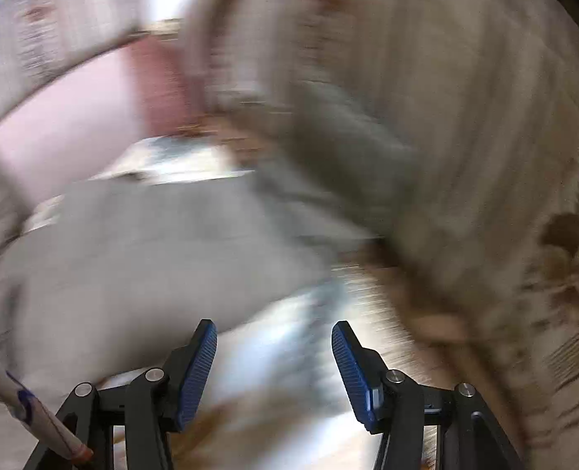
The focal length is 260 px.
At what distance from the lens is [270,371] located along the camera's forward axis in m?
0.160

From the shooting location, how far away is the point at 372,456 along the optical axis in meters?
0.115

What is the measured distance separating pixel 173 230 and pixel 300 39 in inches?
9.03

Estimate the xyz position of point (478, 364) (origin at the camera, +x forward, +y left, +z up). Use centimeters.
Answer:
(12.9, -13.9, -8.8)

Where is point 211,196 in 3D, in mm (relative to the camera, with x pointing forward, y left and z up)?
(223, 70, 36)

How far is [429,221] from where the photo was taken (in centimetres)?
16.9

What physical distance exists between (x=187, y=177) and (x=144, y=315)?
0.195 meters

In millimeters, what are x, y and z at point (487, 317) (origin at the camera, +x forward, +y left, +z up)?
(129, -136, -51)

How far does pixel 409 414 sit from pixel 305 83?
0.277 metres

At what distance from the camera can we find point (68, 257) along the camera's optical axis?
0.129m

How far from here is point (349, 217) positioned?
0.693 feet

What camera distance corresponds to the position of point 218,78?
36.2cm

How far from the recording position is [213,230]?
19.5 cm

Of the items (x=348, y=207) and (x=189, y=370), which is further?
(x=348, y=207)

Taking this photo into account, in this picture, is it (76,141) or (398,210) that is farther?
(76,141)

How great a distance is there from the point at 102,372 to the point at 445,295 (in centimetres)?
24.9

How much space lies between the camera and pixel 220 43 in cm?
32.7

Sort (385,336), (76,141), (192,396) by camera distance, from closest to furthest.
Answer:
(192,396) < (385,336) < (76,141)

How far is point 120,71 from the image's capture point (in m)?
0.299

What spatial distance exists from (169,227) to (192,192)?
0.051 metres

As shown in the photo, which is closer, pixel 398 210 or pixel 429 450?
pixel 429 450

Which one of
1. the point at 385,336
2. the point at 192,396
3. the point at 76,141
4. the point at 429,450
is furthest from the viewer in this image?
the point at 76,141

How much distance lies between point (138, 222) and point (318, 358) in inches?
6.70
